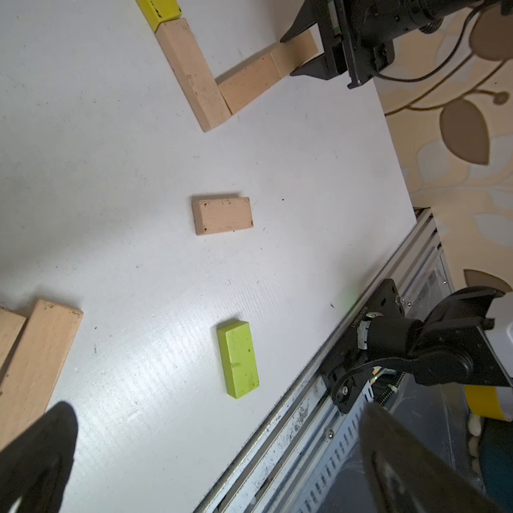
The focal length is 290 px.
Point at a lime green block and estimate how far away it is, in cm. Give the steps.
Location: (235, 334)
Opposite edges: (232, 323), (244, 394)
Apparent size = sqrt((244 - 232)^2 + (394 - 323)^2) = 72 px
Physical size ≈ 6.2 cm
Depth = focal length * physical size / apparent size = 290 * 6.2 / 72 = 25.0 cm
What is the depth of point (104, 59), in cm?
22.7
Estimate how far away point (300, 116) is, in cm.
35.2
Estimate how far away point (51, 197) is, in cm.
20.1
